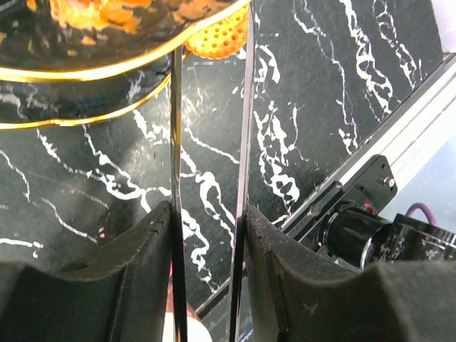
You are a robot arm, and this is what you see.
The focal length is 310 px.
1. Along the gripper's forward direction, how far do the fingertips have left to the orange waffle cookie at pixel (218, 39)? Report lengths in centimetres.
approx. 5.3 cm
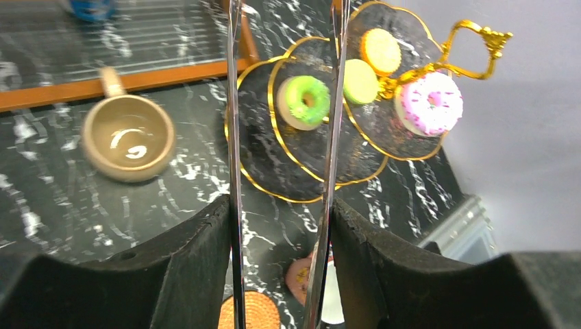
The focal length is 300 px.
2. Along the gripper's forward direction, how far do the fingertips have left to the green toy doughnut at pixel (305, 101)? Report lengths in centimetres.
approx. 20.8 cm
